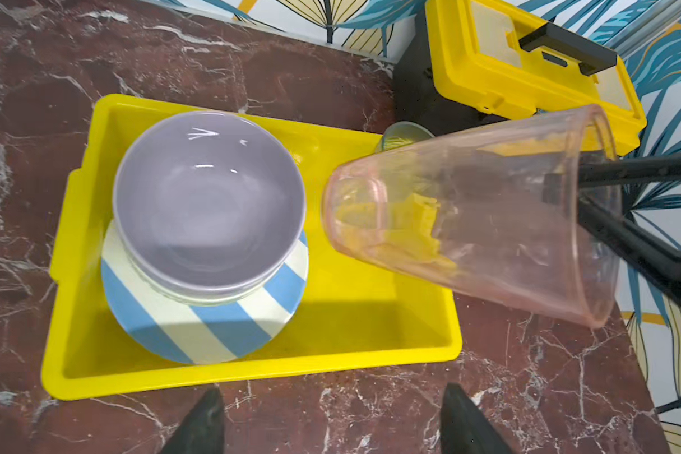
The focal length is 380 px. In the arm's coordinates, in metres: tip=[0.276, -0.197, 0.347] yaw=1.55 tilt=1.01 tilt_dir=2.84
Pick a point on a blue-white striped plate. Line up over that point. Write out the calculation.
Blue-white striped plate: at (202, 329)
Going straight down, the gripper lands at: (192, 402)
Offset right in the picture ≈ -0.003 m
Offset up in the picture ≈ 0.059 m
Picture right, in the arm's axes = (cos(yaw), sin(yaw)) = (cos(1.55), sin(1.55)) = (0.021, 1.000)
Picture up, in the arm's axes = (-sin(yaw), cos(yaw)) = (-1.000, 0.021)
Move = offset right * picture right + offset up * picture up = -0.003 * (0.021, 1.000) + 0.059 * (-1.000, 0.021) = (-0.059, -0.002) m
Target = tip + move = (0.276, -0.197) + (-0.059, -0.002) = (0.217, -0.199) m
Distance to move = sqrt((-0.059)^2 + (-0.002)^2) = 0.059 m
Lined up before the move (within 0.02 m)? 0.059 >= 0.02, so no
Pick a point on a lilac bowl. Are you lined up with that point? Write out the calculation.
Lilac bowl: at (208, 201)
Going straight down, the gripper lands at: (192, 402)
Offset right in the picture ≈ -0.018 m (measured in the arm's xy plane; from this camera angle, the point appears right of the landing spot)
Offset up in the picture ≈ 0.162 m
Picture right, in the arm's axes = (cos(yaw), sin(yaw)) = (cos(1.55), sin(1.55)) = (0.021, 1.000)
Picture up, in the arm's axes = (-sin(yaw), cos(yaw)) = (-1.000, 0.021)
Move = offset right * picture right + offset up * picture up = -0.018 * (0.021, 1.000) + 0.162 * (-1.000, 0.021) = (-0.162, -0.015) m
Target = tip + move = (0.276, -0.197) + (-0.162, -0.015) = (0.114, -0.212) m
Distance to move = sqrt((-0.162)^2 + (-0.015)^2) = 0.163 m
Lined up (within 0.02 m)? 0.163 >= 0.02, so no
